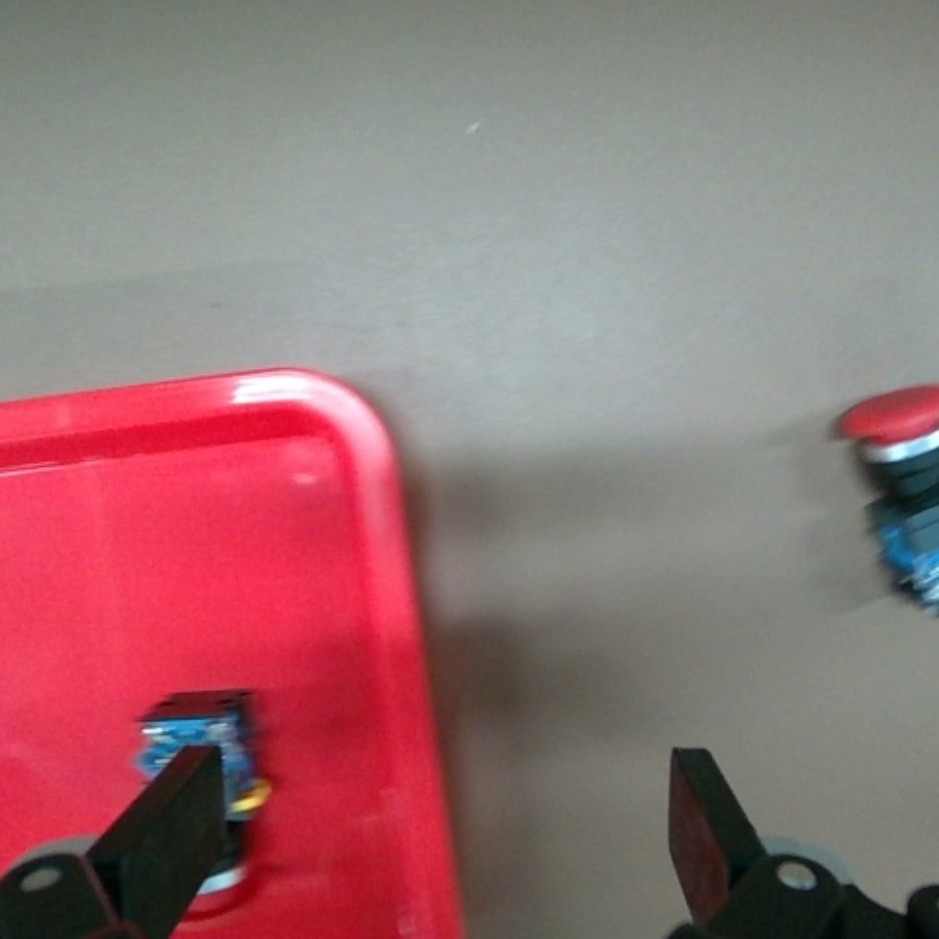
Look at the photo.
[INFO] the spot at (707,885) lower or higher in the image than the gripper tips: lower
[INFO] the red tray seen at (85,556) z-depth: 0.29 m
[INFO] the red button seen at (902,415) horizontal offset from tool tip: right: 0.15 m
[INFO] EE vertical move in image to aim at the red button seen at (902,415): up
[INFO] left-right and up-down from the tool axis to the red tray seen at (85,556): left: 0.15 m, then up: 0.02 m
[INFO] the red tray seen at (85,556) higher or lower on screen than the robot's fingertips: higher
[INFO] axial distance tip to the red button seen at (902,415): 0.10 m
